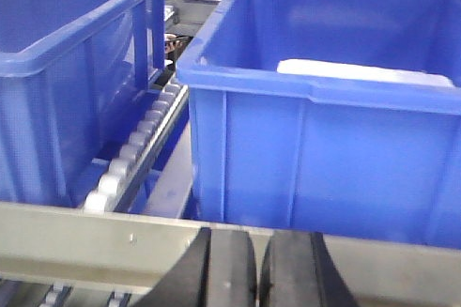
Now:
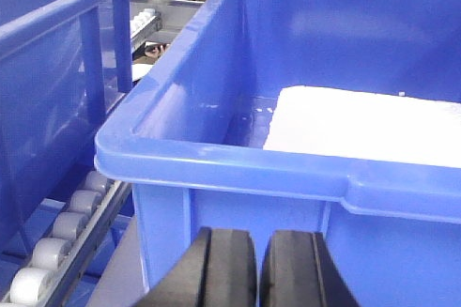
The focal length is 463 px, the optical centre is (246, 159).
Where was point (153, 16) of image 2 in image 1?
[172, 11]
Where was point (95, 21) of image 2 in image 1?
[143, 11]
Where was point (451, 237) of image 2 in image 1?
[370, 123]
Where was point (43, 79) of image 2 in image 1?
[113, 49]
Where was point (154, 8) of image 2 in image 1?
[172, 5]
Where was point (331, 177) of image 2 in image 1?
[302, 83]
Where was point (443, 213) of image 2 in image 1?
[359, 100]
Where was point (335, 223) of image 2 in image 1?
[307, 116]
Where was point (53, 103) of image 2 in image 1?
[117, 67]
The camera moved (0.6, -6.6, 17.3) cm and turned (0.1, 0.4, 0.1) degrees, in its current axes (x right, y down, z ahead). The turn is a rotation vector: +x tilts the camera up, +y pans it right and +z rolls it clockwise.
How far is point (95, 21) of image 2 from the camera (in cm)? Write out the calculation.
Match in image 1: (143, 11)
Lens distortion: small
Without the rotation = (143, 11) rotated by (-0.1, -0.4, -0.1) degrees = (139, 12)
Disparity in x = 139 − 95 = 44 px
Pixels from centre = 139 − 246 = -107 px
Depth = (focal length × move right − pixels from centre × move ahead) ÷ disparity = (463 × 0.6 − (-107) × 17.3) ÷ 44 = (277.8 − (-1851.1)) ÷ 44 = 2128.9 ÷ 44 = 48.4 cm
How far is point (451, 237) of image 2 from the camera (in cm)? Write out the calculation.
Match in image 1: (370, 123)
Lens distortion: small
Without the rotation = (370, 123) rotated by (-0.1, -0.4, -0.1) degrees = (366, 124)
Disparity in y = 124 − 237 = -113 px
Pixels from centre = 124 − 159 = -35 px
Depth = (focal length × move down − pixels from centre × move ahead) ÷ disparity = (463 × (-6.6) − (-35) × 17.3) ÷ (-113) = (-3055.8 − (-605.5)) ÷ (-113) = -2450.3 ÷ (-113) = 21.7 cm
